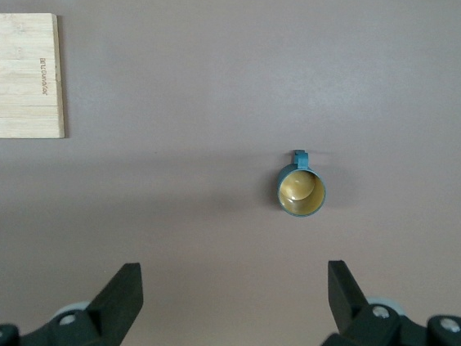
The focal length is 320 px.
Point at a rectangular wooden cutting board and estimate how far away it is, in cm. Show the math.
Position in the image: (28, 79)
Edges: (29, 14), (29, 137)
Apparent size = 137 - 14 = 123 px
True size ≈ 23.5 cm
Distance from the camera = focal length * true size / apparent size = 320 * 23.5 / 123 = 61.1 cm
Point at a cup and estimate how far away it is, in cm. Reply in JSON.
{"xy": [302, 192], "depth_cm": 62.7}
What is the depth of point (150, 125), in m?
0.628
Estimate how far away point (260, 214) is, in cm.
64.0
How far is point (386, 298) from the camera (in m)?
0.648
